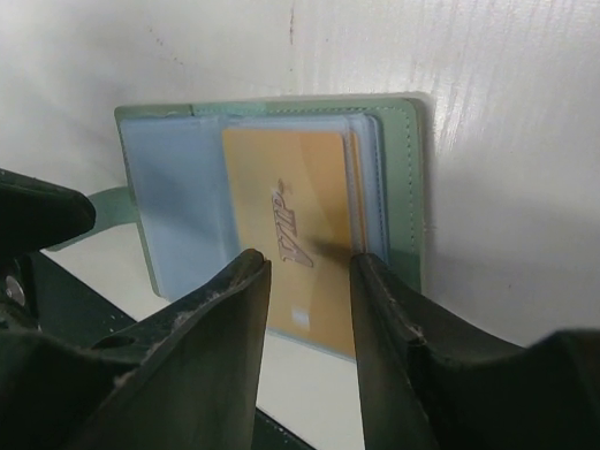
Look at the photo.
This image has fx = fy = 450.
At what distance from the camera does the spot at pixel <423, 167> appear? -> 5.5 in
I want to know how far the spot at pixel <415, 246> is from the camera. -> 5.8 in
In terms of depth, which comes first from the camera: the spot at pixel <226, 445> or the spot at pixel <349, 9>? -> the spot at pixel <226, 445>
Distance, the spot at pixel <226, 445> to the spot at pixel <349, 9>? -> 4.8 in
